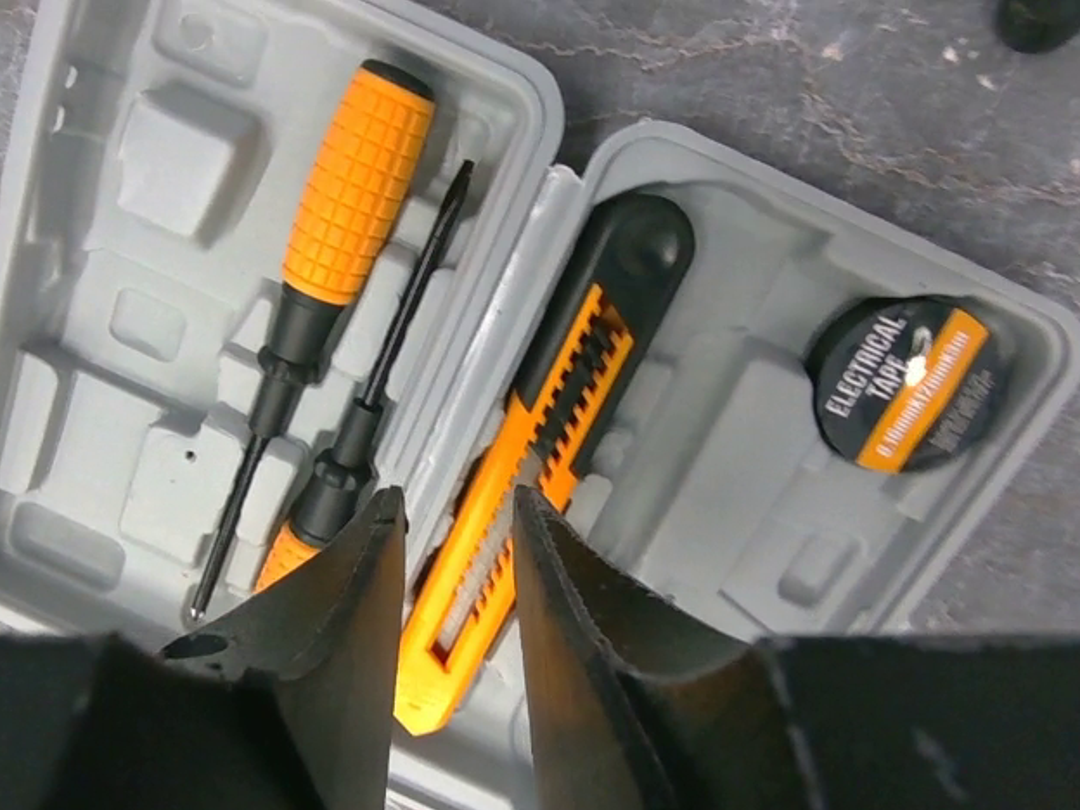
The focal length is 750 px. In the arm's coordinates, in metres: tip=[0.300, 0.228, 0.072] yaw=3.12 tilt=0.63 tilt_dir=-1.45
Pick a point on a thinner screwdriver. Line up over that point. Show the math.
Thinner screwdriver: at (369, 153)
Where the gripper would land: (477, 444)
Gap right in the picture ≈ -0.025 m
Gap up in the picture ≈ 0.069 m
Picture right, in the arm's axes = (cos(yaw), sin(yaw)) = (cos(3.12), sin(3.12)) = (-1.000, 0.022)
Picture up, in the arm's axes = (-sin(yaw), cos(yaw)) = (-0.022, -1.000)
Move = gap right · picture right + gap up · picture up = -0.025 · (-1.000, 0.022) + 0.069 · (-0.022, -1.000) = (0.023, -0.070) m
Goal = tip + move = (0.300, 0.228) + (0.023, -0.070) = (0.323, 0.158) m
Distance to move = √(0.023² + (-0.070)²) = 0.074 m
Already lined up (within 0.02 m)? 0.074 ≥ 0.02, so no
